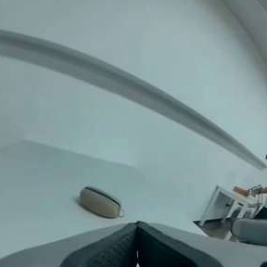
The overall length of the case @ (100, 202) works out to 18.0 cm.
